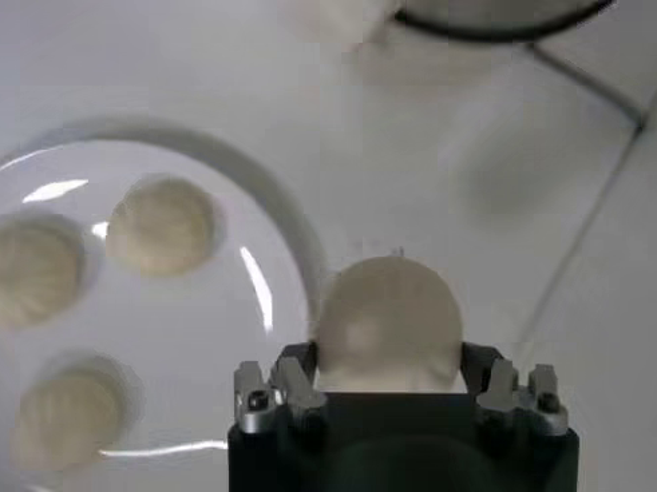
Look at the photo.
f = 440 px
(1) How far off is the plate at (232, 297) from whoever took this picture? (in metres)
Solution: About 0.445 m.
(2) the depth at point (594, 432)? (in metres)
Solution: Its depth is about 0.518 m.
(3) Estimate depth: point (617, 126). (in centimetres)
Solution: I'd estimate 47.5 cm.
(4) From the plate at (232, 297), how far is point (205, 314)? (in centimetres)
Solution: I'd say 3.2 cm.
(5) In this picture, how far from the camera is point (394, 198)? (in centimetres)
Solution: Roughly 45.7 cm.
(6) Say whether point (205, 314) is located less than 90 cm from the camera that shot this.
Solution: yes
